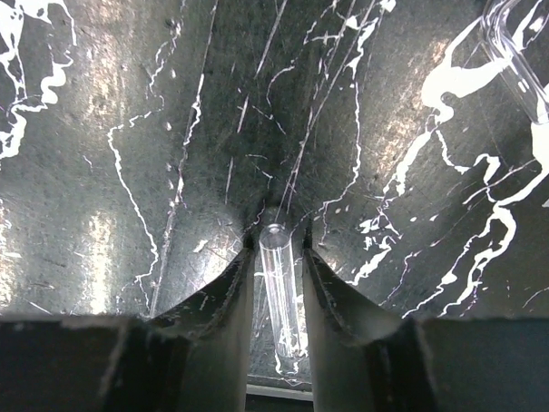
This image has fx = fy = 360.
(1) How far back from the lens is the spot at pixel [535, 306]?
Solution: 17.6 cm
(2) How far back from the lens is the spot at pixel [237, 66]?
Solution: 10.8 cm
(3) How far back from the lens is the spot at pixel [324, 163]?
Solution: 12.7 cm
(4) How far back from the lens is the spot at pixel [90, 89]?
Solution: 11.1 cm
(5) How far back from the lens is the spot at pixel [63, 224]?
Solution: 14.0 cm
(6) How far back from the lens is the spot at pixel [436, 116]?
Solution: 11.8 cm
